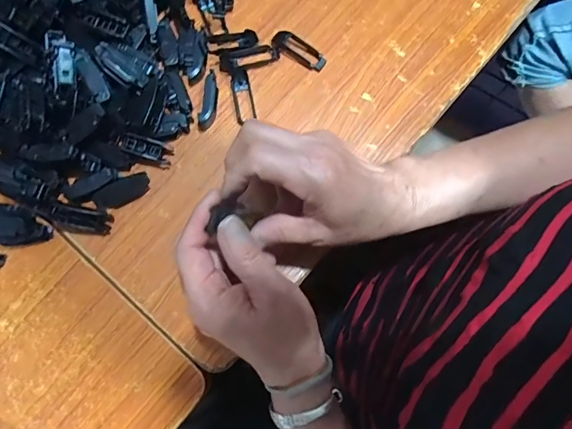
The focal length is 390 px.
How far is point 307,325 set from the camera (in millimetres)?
253

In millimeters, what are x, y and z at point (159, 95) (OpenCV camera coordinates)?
(-114, -107, 349)

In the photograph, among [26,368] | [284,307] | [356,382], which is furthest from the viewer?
[356,382]

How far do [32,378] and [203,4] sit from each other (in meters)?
0.374

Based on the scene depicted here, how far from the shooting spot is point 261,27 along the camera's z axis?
38.6 cm

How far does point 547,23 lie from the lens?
1.930 ft

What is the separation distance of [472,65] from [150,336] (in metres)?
0.380

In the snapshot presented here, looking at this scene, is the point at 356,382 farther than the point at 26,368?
Yes

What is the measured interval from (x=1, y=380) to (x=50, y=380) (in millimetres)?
42

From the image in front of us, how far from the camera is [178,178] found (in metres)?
0.355

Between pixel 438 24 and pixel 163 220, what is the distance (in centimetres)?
32.3

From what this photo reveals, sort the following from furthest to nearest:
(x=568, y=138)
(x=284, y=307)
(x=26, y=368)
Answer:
(x=26, y=368) > (x=568, y=138) > (x=284, y=307)

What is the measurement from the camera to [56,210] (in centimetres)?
32.3

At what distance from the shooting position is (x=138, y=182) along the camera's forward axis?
0.348 metres

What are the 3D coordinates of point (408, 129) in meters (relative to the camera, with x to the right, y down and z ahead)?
(0.112, -0.078, 0.359)

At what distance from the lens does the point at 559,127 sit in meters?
0.294

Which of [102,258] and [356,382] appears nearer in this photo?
[102,258]

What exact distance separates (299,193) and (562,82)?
60.7 cm

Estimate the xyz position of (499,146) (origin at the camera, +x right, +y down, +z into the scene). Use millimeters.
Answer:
(158, -51, 292)

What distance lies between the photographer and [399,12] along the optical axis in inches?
15.12

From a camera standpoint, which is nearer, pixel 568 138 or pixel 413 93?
pixel 568 138

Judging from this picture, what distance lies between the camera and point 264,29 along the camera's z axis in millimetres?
386

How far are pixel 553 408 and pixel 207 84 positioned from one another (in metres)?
0.373
